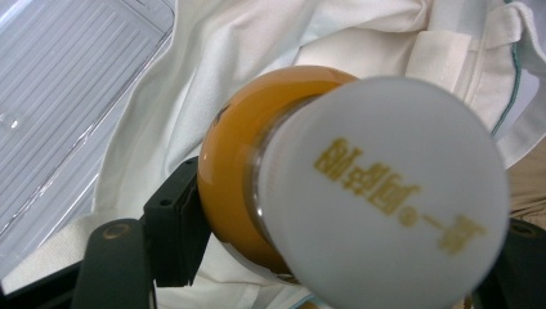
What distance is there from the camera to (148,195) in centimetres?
19.7

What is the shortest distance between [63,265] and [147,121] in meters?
0.09

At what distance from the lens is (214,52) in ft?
0.54

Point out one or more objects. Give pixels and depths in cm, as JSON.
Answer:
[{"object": "bottle", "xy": [228, 174], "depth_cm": 7.7}, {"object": "bag", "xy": [141, 140], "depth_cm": 17.5}, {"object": "white cap", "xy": [385, 198], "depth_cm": 5.0}]

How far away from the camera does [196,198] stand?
8.5 cm

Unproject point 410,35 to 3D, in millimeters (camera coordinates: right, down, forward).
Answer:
(122, -107, 248)

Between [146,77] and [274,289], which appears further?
[274,289]

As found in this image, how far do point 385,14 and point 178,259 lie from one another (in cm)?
21.7

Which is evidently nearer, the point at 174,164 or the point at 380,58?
the point at 174,164

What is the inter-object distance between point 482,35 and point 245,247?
8.81 inches

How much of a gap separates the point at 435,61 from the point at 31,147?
1.035 feet

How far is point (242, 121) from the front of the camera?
7.7 cm

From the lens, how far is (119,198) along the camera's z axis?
0.561 ft

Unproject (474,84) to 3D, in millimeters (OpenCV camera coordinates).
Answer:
(145, -51, 199)

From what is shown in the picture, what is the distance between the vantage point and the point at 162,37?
229 mm

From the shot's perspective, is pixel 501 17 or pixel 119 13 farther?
pixel 119 13

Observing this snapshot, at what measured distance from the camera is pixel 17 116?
8.38 inches

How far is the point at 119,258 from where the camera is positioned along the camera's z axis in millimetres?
62
